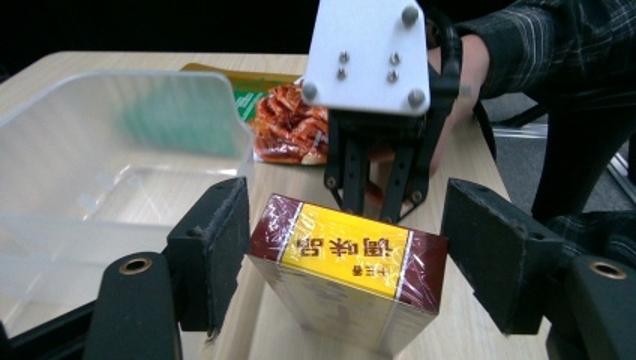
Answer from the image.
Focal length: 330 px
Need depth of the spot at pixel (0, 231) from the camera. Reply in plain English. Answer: 192 mm from the camera.
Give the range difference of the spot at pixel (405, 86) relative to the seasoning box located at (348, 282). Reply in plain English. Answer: About 29 mm further away.
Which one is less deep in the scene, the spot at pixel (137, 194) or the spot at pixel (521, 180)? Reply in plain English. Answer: That's the spot at pixel (137, 194).
